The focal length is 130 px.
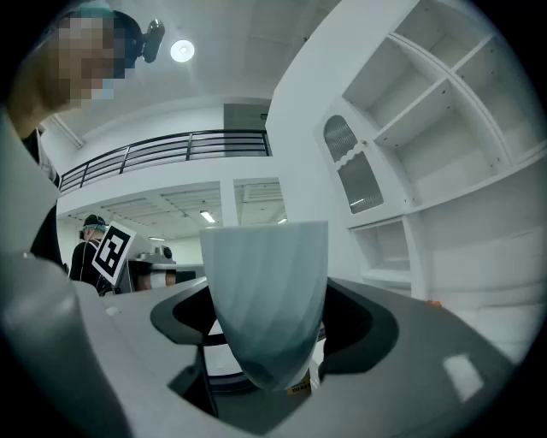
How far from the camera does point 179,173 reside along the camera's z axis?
1.68 m

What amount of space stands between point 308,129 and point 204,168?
1.56 metres

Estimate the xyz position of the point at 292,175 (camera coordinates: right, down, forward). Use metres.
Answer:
(0.244, -0.539, 1.564)

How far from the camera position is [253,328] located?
7.5cm

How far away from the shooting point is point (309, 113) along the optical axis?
38.83 inches

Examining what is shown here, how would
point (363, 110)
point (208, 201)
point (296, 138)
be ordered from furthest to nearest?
point (208, 201)
point (296, 138)
point (363, 110)

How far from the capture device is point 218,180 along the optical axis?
1821mm

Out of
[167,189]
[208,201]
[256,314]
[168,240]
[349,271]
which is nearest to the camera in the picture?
[256,314]

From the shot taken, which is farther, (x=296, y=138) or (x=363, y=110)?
(x=296, y=138)

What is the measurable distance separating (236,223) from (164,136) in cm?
232.0

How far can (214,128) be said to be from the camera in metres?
2.28

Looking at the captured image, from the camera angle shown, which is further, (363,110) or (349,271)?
(349,271)

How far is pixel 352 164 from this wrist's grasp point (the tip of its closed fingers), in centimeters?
62.5

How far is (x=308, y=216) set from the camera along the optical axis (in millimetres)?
1324

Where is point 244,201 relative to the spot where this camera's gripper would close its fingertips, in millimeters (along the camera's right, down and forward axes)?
(-688, -466, 2912)

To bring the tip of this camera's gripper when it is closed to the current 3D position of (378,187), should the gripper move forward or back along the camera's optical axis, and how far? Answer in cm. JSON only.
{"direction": "forward", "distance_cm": 31.1}

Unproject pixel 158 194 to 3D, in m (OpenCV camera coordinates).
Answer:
(-1.941, -0.410, 1.752)

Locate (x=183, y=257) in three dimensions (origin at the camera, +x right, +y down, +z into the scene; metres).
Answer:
(-3.806, 1.656, 4.723)

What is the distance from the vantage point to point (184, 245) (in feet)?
15.86

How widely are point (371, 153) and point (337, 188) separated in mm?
248

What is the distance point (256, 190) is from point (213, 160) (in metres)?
1.13

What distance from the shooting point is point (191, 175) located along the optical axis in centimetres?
171.5

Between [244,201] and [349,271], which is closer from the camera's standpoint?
[349,271]

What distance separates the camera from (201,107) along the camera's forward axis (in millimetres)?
2330

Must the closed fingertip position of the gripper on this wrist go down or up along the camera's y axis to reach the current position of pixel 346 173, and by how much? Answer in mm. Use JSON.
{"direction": "up", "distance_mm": 272}

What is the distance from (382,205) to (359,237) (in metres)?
0.23

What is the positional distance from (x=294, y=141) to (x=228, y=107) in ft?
9.76
